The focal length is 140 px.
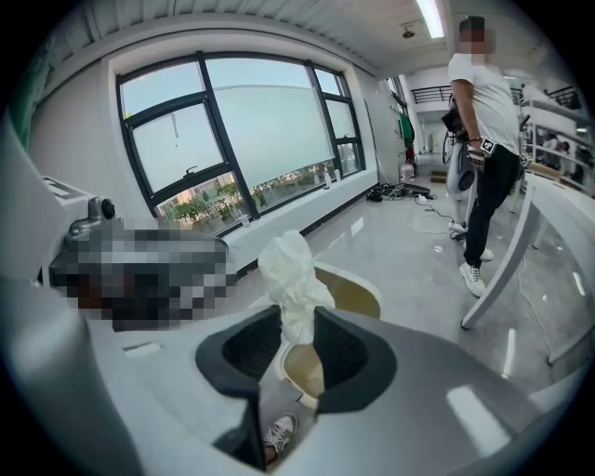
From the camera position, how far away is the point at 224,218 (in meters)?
1.454

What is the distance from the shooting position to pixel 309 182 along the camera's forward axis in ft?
6.667

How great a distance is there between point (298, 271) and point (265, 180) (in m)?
1.724

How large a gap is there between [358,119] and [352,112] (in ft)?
0.612

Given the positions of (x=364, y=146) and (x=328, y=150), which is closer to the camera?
(x=328, y=150)

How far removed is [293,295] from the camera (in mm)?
97

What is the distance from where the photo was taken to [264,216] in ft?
5.333

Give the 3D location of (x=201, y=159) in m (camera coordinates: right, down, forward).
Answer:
(-0.964, -0.778, 1.121)

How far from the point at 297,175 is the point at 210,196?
1156 mm

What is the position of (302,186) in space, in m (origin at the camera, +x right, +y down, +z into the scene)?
(0.059, -0.750, 1.974)

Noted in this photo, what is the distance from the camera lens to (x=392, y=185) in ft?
7.289

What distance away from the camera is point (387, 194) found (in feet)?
6.737

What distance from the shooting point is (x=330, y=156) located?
2.145 metres

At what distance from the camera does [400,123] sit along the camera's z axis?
202.0 cm

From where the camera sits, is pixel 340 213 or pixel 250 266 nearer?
pixel 250 266

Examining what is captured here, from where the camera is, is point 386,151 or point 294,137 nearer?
point 294,137

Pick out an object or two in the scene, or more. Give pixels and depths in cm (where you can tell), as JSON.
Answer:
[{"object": "wad", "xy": [287, 270], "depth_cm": 10.1}, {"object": "person", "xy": [483, 122]}]

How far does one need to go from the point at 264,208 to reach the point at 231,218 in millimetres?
417
